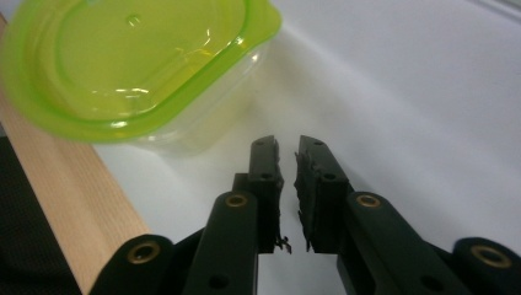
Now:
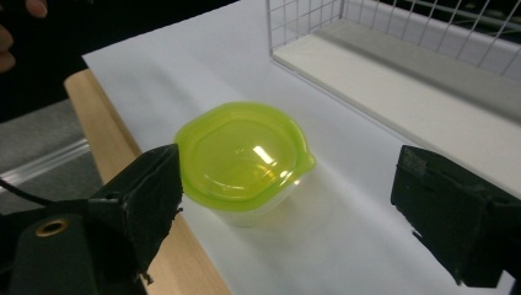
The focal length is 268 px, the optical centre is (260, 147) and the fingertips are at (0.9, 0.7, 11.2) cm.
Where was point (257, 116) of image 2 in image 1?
out of view
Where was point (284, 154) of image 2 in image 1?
[222, 11]
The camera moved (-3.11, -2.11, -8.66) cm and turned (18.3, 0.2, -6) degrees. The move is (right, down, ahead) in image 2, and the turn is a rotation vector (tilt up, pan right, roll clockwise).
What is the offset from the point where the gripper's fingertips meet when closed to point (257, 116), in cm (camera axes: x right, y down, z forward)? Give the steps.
In image 1: out of view, so can't triangulate
Depth by eye ≈ 23.2 cm
Right of the camera = (x - centre x) · depth / focal length = (257 - 260) · 23.2 / 268 = -0.3 cm
Down from the camera = (y - centre y) · depth / focal length = (116 - 147) · 23.2 / 268 = -2.7 cm
Offset = (right, down, depth) - fingertips = (-0.3, -2.7, 23.2) - (0.9, 0.7, 11.2) = (-1.2, -3.4, 12.0) cm
If I closed now, would that point be between the fingertips? no
